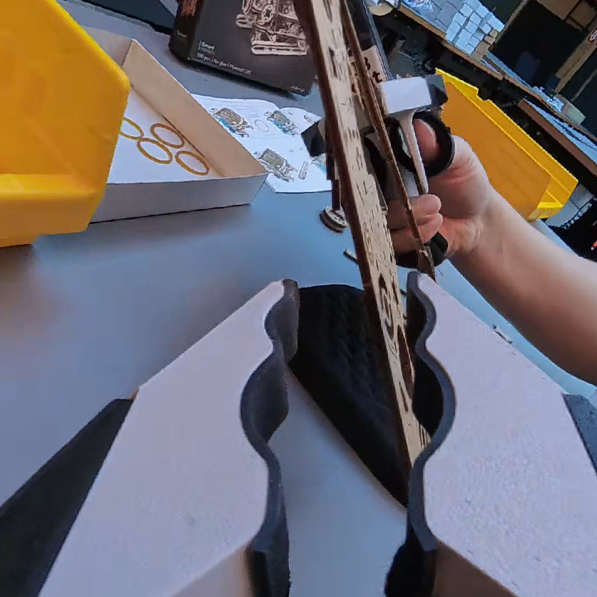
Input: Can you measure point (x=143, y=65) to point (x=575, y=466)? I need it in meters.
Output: 0.507 meters
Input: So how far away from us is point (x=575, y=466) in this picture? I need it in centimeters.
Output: 7.6 centimeters
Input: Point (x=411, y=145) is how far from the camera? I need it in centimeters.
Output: 30.6 centimeters
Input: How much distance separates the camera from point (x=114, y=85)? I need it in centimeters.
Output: 27.0 centimeters
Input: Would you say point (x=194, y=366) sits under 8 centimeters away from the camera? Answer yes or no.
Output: No
